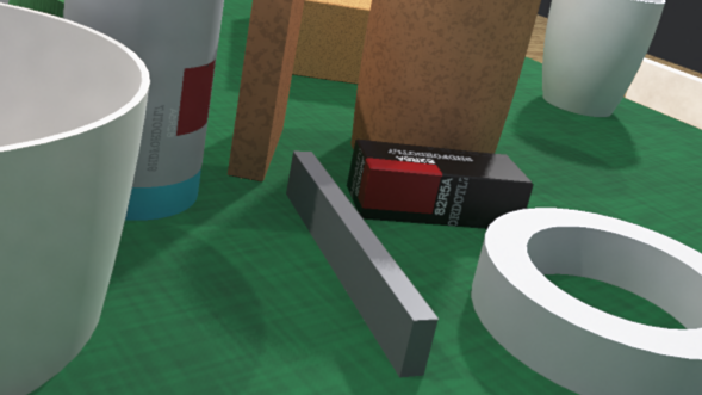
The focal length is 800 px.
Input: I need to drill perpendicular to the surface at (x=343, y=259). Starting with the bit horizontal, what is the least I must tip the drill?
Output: 0°
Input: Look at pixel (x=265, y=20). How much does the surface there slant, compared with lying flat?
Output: 90°
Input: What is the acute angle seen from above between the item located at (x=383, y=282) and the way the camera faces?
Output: 25°
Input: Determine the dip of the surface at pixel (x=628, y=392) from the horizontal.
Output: 90°
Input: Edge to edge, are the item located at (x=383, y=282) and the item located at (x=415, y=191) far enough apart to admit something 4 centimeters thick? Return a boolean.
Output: False
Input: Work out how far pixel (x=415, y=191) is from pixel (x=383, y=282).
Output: 10 centimeters
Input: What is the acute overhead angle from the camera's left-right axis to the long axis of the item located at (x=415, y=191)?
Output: 11°
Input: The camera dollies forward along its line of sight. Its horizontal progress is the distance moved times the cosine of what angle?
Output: 24°
